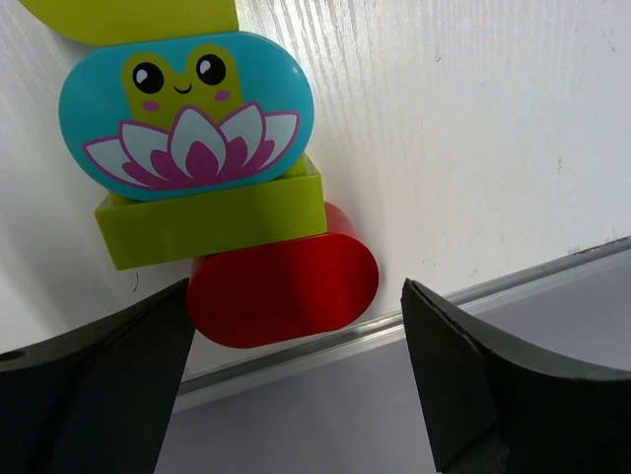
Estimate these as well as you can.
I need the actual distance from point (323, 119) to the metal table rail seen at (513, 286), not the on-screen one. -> 13.7 cm.
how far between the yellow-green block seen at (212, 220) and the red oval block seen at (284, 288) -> 3.2 cm.
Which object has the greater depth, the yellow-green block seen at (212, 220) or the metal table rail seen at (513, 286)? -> The metal table rail.
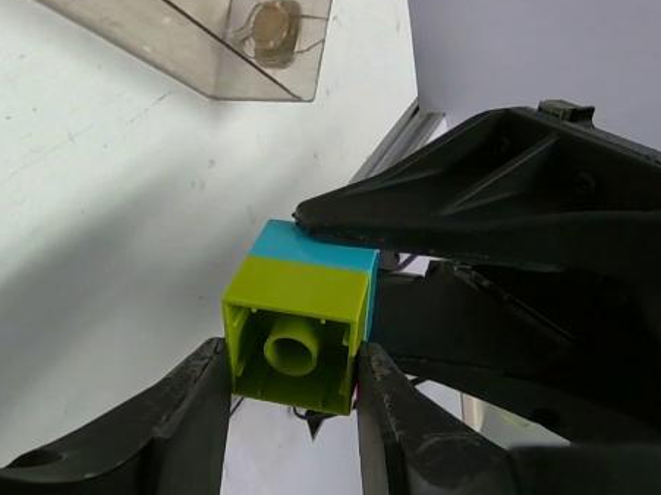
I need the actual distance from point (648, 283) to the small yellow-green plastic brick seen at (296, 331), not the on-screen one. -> 8.7 cm.
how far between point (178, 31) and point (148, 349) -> 17.3 cm.
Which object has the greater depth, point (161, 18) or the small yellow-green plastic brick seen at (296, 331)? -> Point (161, 18).
